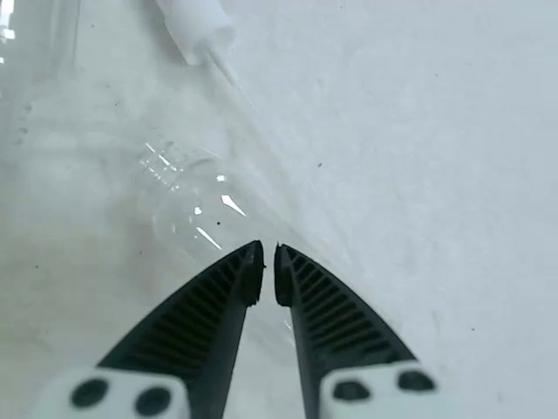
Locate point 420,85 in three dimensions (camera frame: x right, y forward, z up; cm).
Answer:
(6.7, 19.8, 6.2)

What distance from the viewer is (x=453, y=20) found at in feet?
0.661

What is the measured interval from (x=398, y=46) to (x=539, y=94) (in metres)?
0.088

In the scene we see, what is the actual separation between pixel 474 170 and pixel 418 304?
76 mm

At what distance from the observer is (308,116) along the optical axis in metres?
0.185

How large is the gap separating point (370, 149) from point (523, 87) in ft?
0.315

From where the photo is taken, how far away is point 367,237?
0.638 ft

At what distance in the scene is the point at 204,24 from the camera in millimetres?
155

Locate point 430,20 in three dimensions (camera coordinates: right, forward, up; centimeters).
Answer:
(7.2, 19.8, 9.5)

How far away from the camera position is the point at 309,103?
0.605 feet

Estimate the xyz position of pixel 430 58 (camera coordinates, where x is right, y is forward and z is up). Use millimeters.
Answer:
(72, 199, 76)

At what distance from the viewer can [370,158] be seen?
19.3 centimetres

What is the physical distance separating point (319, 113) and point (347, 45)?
35 millimetres

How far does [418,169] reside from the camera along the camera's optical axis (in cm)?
20.1

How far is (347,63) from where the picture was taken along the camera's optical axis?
189mm

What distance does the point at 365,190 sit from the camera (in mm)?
194

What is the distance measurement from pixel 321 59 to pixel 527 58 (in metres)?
0.118
